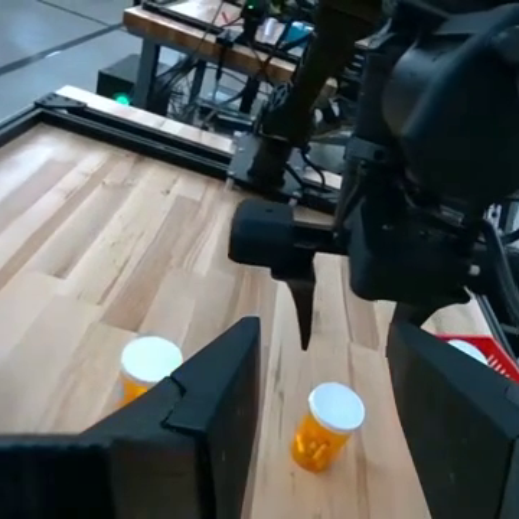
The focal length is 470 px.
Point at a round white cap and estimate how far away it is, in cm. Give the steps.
Pixel: (335, 402)
Edges: (312, 391), (361, 424)
Apparent size = sqrt((361 - 312)^2 + (424 - 391)^2) = 59 px
Physical size ≈ 4.6 cm
Depth = focal length * physical size / apparent size = 470 * 4.6 / 59 = 36.6 cm
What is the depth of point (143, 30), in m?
1.63
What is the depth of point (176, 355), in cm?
35.9
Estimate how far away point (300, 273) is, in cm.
29.6
